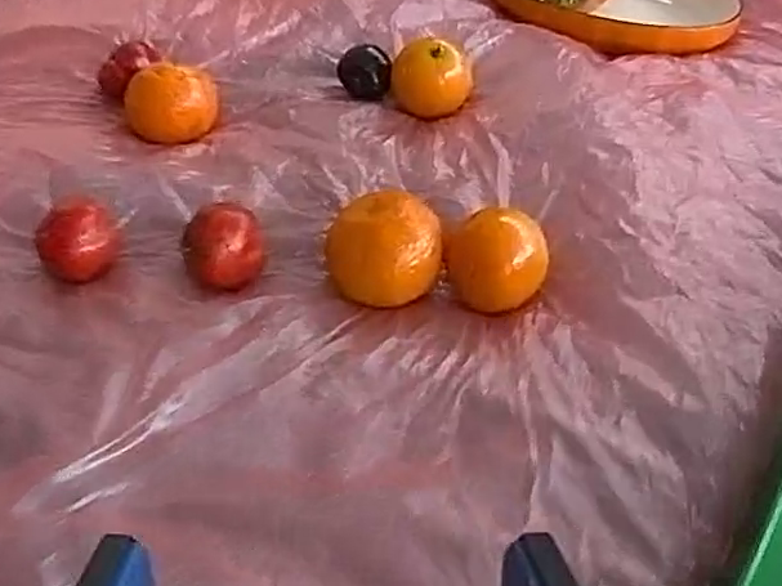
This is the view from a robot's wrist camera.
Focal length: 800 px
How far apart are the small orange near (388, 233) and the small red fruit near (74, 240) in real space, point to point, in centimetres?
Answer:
12.0 centimetres.
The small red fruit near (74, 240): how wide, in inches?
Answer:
1.3 inches.
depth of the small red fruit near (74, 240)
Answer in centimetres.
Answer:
29.4 centimetres.
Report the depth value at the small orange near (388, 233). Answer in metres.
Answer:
0.279 metres.
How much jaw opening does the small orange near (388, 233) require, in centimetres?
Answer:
4.2 centimetres.
